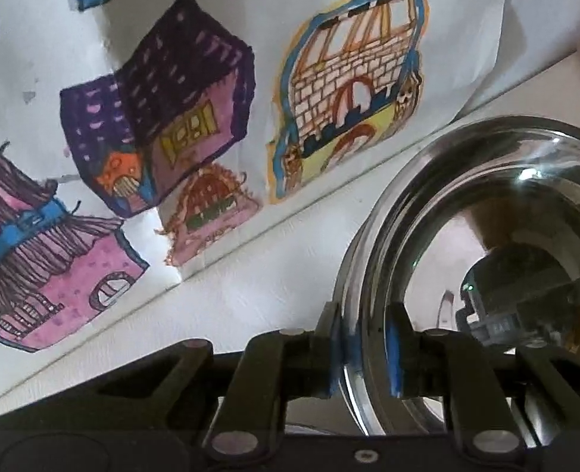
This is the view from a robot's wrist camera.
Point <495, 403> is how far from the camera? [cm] 6.8
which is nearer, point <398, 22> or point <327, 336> point <327, 336>
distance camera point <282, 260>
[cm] 21.9
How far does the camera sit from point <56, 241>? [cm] 13.6
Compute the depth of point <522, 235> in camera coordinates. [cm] 16.3
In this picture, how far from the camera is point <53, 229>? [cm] 13.1
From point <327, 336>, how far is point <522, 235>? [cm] 10.4
